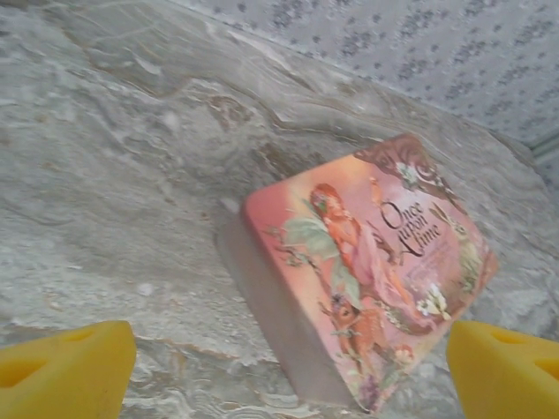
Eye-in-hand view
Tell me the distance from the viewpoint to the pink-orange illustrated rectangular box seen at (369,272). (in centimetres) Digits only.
28.4
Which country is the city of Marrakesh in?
Morocco
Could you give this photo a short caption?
A fairy-tale-style illustrated box rests on a swirly marbled surface, with yellow gripper tips at the edges.
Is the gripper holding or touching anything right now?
No, it looks empty
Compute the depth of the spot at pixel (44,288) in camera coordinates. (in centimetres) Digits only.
24.5
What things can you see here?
I can see a pink illustrated box, a grey marbled surface, a pale floral-patterned area behind it, and two yellow gripper fingers.
